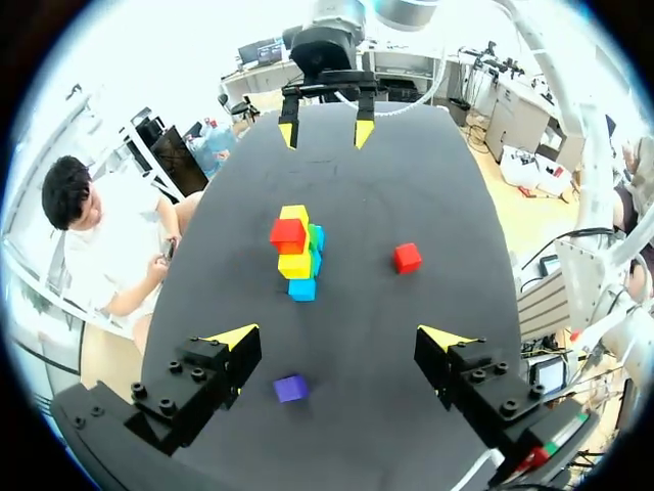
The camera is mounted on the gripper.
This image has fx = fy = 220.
<question>Of the surface at column 185, row 300 and the purple cube near column 291, row 387, which lies nearer to the camera?</question>
<answer>purple cube near column 291, row 387</answer>
<question>Please report the distance between the lens and the surface at column 442, row 119. (Unit: cm)</question>
<answer>53.1</answer>
<question>What is the distance between the camera and the surface at column 360, row 112, in cm?</question>
<answer>22.8</answer>
<question>distance camera the surface at column 517, row 225
(Unit: cm)</question>
<answer>113.8</answer>
<question>What's the depth to the surface at column 447, row 128, in cm?</question>
<answer>50.2</answer>
<question>Does the surface at column 361, row 185 sit beyond the 92 centimeters mark from the camera?</question>
<answer>No.</answer>
<question>How far away from the viewer does the surface at column 379, row 180 sit, in cm?</question>
<answer>41.1</answer>
